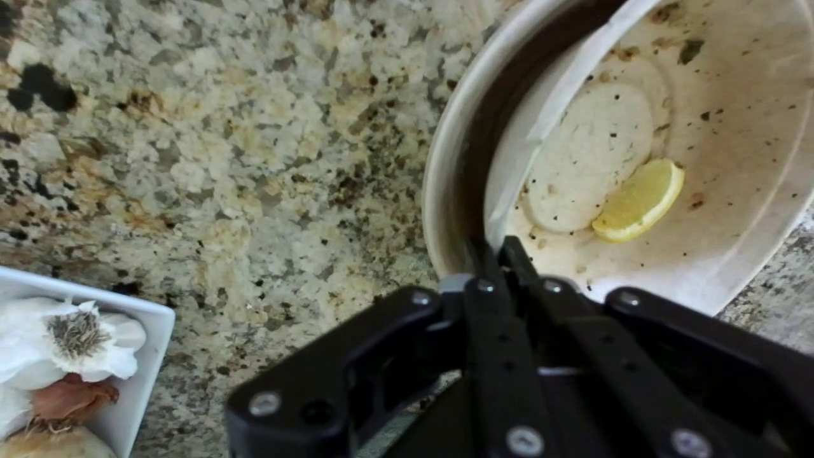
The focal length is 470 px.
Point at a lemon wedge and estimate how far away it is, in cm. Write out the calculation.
Position in the image: (640, 200)
Opposite edges: (602, 239), (676, 165)
Span in the image = sqrt((676 - 602)^2 + (239 - 165)^2) = 105 px
Physical span ≈ 5.5 cm
Distance from the camera = focal length * physical span / span in the image = 470 * 5.5 / 105 = 24.6 cm
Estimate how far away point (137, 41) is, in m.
0.213
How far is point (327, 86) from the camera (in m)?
0.235
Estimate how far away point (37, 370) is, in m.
0.241
